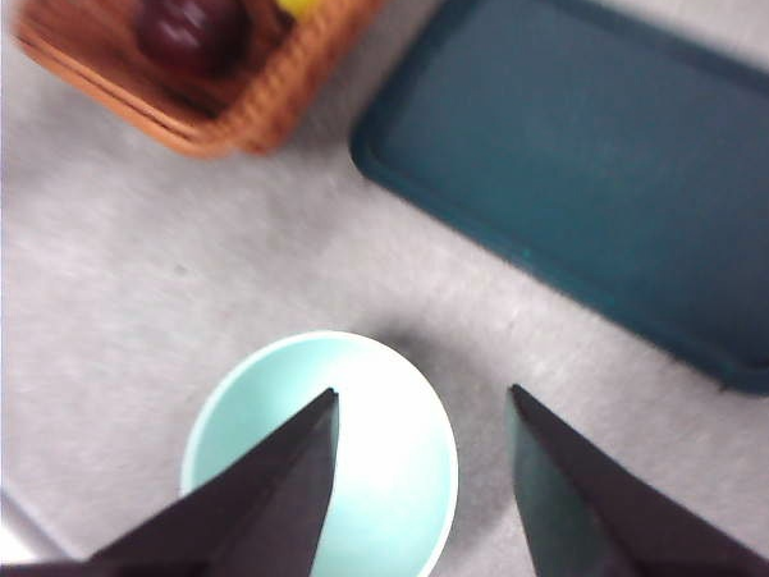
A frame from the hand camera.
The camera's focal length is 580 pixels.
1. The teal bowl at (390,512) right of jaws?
no
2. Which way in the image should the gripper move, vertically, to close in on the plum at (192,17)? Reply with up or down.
up
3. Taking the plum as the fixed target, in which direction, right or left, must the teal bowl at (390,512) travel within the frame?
left
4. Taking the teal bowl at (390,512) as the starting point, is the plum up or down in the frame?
up
